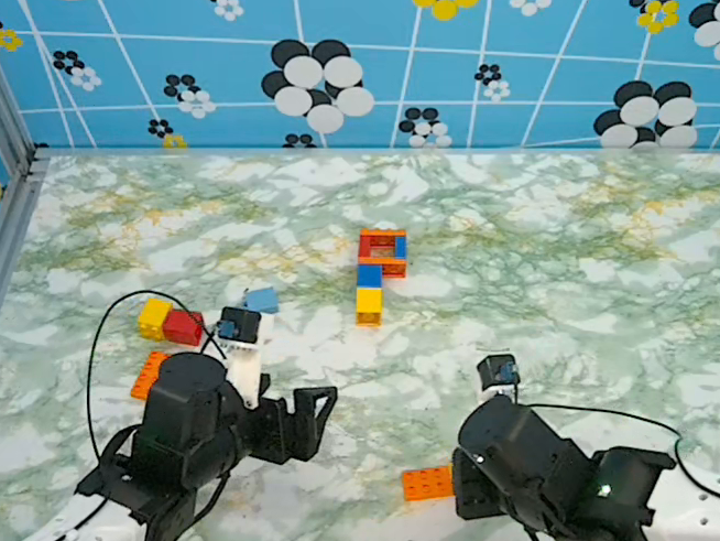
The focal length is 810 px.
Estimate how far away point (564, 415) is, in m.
0.96
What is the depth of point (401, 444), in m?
0.93
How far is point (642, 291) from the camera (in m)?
1.07
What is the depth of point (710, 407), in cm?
96.0
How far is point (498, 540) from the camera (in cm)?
86.8
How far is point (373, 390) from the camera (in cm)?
98.0
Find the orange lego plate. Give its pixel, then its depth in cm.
(384, 248), 110.4 cm
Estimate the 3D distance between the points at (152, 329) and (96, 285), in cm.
12.8
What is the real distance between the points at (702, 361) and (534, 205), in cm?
31.0
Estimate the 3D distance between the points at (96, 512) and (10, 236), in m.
0.67
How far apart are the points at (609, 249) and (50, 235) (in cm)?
77.4
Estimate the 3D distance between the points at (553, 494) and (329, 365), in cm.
41.6
